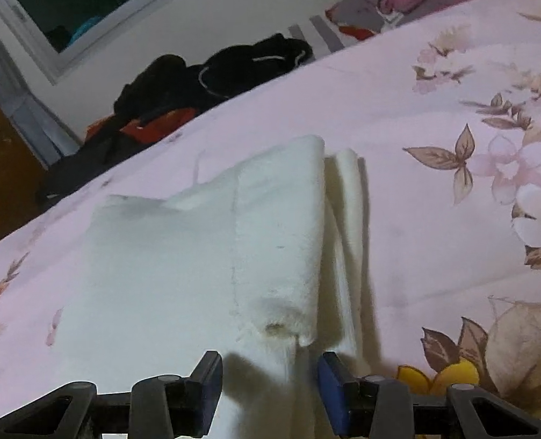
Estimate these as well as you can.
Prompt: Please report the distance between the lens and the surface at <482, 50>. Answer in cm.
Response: 29.6 cm

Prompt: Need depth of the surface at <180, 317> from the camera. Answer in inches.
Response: 6.8 in

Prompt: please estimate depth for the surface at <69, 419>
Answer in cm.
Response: 6.7 cm

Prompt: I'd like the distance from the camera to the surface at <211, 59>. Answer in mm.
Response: 1160 mm

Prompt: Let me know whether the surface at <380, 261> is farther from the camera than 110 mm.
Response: yep

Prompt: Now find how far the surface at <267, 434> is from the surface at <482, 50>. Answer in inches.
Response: 13.4 in

